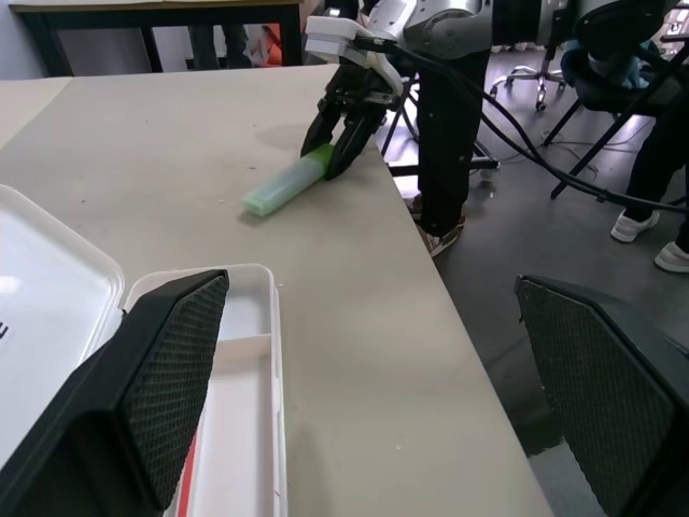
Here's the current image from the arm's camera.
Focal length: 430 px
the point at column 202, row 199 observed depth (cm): 38
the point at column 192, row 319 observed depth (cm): 8
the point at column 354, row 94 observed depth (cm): 39
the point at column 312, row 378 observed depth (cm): 23
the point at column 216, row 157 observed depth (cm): 45
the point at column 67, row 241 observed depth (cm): 25
